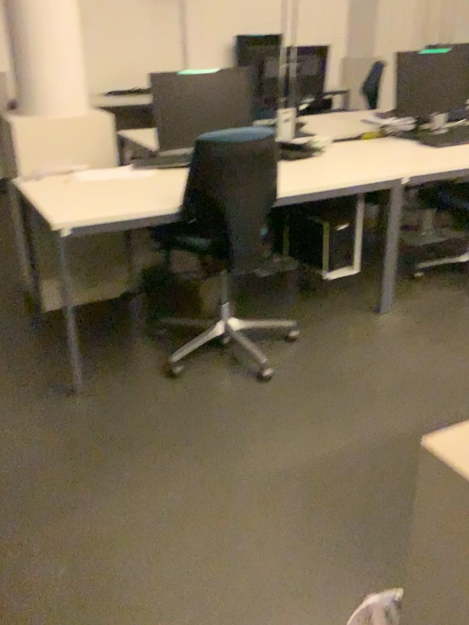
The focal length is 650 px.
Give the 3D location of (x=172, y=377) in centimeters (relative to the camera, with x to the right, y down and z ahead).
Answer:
(-26, 28, 276)

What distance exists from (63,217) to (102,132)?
0.90 meters

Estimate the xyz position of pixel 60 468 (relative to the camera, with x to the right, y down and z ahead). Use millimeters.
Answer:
(-593, 530, 2236)

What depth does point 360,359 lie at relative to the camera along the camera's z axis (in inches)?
113

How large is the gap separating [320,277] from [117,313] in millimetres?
1095

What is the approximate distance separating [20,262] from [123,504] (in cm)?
166

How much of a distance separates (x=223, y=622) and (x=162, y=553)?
296 millimetres

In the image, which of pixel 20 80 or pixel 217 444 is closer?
pixel 217 444

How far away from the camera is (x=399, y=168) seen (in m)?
3.10

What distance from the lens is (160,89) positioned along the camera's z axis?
122 inches

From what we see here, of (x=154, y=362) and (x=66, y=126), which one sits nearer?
(x=154, y=362)

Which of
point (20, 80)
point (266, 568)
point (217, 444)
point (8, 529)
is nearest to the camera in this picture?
point (266, 568)

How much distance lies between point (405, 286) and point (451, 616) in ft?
9.93

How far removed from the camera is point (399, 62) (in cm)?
369

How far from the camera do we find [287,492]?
6.87 ft

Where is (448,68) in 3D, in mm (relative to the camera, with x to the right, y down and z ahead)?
(1246, -1423, 3689)

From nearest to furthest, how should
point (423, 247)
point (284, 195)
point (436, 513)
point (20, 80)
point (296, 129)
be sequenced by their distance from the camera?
point (436, 513) < point (284, 195) < point (20, 80) < point (296, 129) < point (423, 247)

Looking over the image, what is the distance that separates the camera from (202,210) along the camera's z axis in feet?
8.60

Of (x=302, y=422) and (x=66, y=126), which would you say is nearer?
(x=302, y=422)

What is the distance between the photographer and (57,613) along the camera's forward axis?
1.69 metres

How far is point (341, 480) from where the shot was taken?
84.3 inches

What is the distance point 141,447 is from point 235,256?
827mm

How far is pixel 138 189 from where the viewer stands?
283 cm
